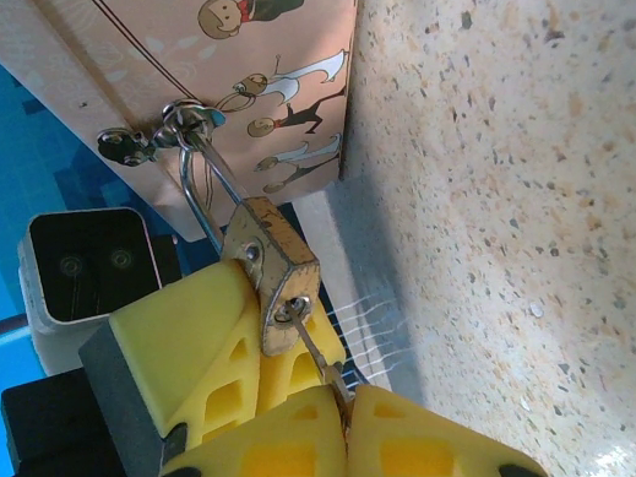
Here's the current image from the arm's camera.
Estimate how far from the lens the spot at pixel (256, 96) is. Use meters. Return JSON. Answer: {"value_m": 0.15}
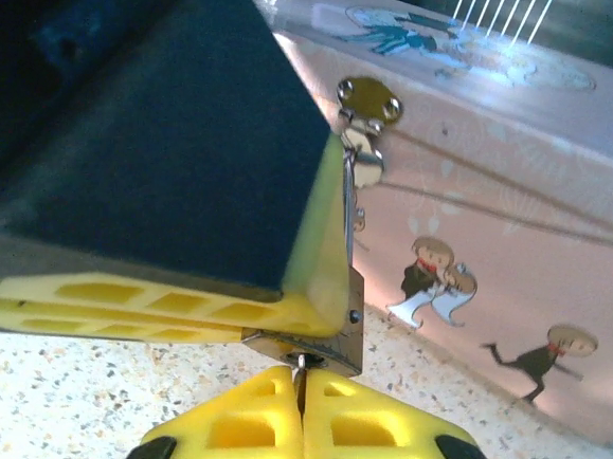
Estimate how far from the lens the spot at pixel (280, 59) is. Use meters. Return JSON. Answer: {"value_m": 0.07}
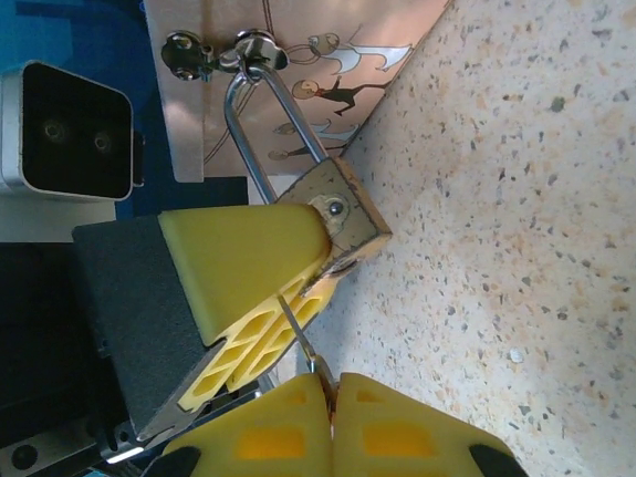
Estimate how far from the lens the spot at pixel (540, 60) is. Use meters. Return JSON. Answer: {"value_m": 0.10}
